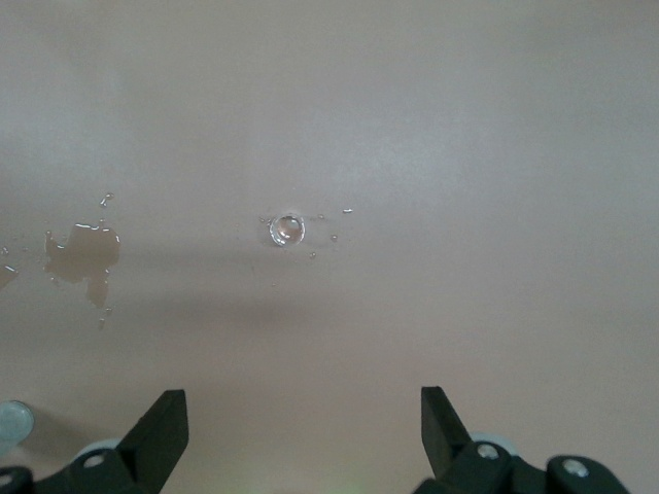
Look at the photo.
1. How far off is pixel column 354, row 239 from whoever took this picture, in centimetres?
In camera coordinates, pixel column 354, row 239 has a depth of 65.9 cm.
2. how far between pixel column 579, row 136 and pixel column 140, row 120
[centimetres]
Pixel column 579, row 136 and pixel column 140, row 120 are 70.7 cm apart.
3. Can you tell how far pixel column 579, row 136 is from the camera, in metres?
Pixel column 579, row 136 appears at a camera distance of 0.647 m.
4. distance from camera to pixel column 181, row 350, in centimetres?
The range from the camera to pixel column 181, row 350 is 67.5 cm.
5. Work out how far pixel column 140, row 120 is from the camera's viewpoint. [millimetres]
Pixel column 140, row 120 lies at roughly 623 mm from the camera.
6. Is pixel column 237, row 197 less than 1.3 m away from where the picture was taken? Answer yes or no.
yes
